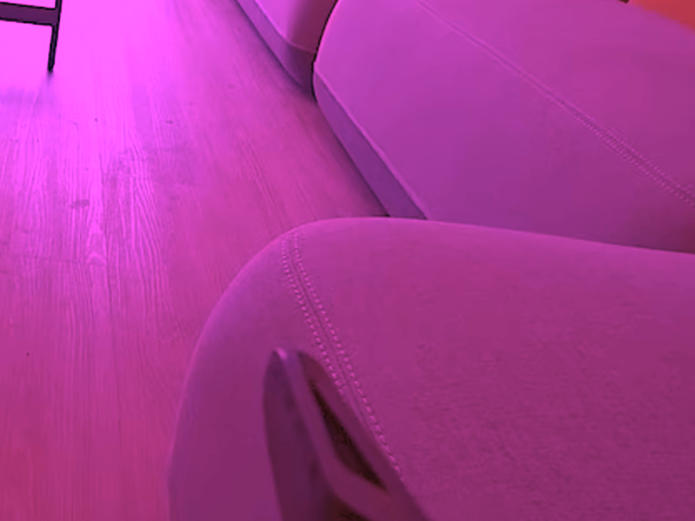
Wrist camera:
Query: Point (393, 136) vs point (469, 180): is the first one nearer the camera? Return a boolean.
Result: False
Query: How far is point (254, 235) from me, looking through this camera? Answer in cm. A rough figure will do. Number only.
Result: 125
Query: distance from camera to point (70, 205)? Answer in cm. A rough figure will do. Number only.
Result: 116
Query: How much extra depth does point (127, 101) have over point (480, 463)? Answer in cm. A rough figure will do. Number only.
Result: 120
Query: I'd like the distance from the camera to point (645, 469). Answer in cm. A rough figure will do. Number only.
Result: 39
